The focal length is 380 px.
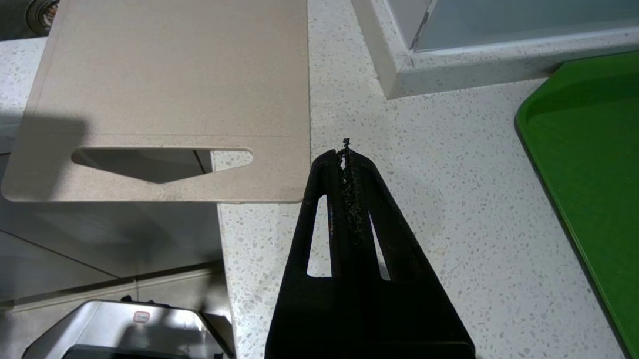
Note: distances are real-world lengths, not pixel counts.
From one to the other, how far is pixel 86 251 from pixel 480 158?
71.9 centimetres

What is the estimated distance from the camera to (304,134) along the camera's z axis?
1.106 feet

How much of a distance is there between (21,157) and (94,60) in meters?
0.105

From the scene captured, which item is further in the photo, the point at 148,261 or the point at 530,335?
the point at 148,261

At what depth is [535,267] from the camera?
0.315 m

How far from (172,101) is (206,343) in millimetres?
669

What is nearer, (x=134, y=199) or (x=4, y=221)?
(x=134, y=199)

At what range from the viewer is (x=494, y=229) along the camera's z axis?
0.325m

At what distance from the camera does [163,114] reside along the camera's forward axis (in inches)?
12.79

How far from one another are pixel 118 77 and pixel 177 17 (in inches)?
3.36

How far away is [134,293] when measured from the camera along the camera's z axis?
1073mm

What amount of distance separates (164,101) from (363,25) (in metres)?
0.210

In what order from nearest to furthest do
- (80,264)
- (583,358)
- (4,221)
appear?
(583,358) < (4,221) < (80,264)

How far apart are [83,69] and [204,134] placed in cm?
12.7

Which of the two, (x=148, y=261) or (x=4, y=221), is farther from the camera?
(x=148, y=261)

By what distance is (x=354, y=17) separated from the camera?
402 millimetres

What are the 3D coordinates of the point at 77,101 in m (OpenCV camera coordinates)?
(-0.209, -0.067, 0.317)

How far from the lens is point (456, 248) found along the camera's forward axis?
314mm

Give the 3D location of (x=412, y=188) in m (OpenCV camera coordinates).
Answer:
(0.080, 0.007, 0.332)

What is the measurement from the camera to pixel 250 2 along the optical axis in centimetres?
38.5

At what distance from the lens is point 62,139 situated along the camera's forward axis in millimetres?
305

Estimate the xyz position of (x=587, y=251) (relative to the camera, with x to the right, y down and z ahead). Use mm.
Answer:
(220, 60, 317)

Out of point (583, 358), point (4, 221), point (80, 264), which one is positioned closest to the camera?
point (583, 358)
